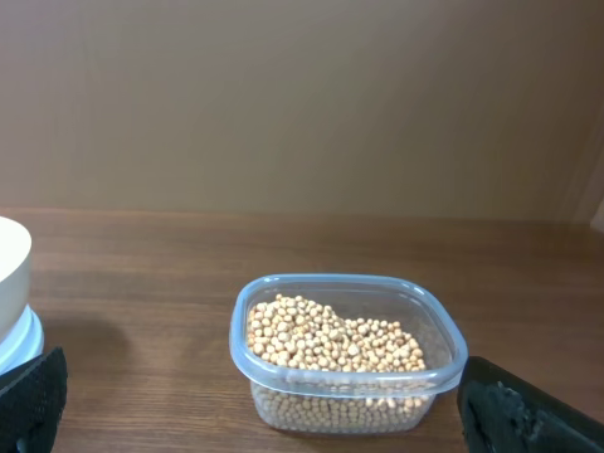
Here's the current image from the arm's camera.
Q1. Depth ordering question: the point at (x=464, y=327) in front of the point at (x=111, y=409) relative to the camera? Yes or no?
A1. no

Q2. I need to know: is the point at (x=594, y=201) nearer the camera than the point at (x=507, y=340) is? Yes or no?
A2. no

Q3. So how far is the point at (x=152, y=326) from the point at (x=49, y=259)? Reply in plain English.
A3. The point at (x=49, y=259) lies at a distance from the point at (x=152, y=326) of about 19.1 centimeters.

